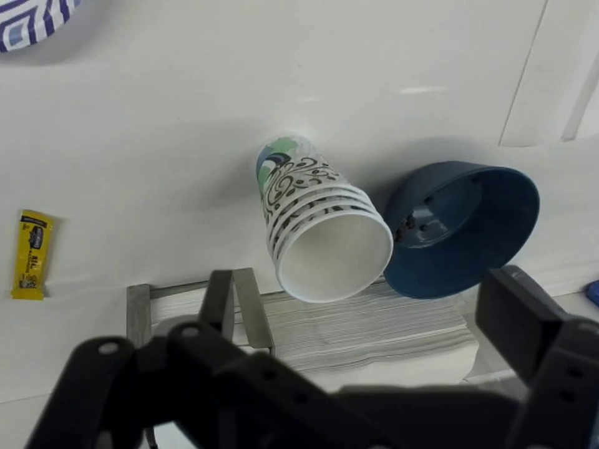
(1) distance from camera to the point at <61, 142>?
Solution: About 37.2 cm.
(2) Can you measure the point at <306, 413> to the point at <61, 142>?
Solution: About 36.8 cm.
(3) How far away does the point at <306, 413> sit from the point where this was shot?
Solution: About 8.1 cm.
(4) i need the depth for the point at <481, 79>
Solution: About 44.9 cm.
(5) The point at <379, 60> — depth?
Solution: About 40.8 cm.
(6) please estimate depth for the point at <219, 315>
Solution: About 12.5 cm.
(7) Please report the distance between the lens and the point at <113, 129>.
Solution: About 37.9 cm.
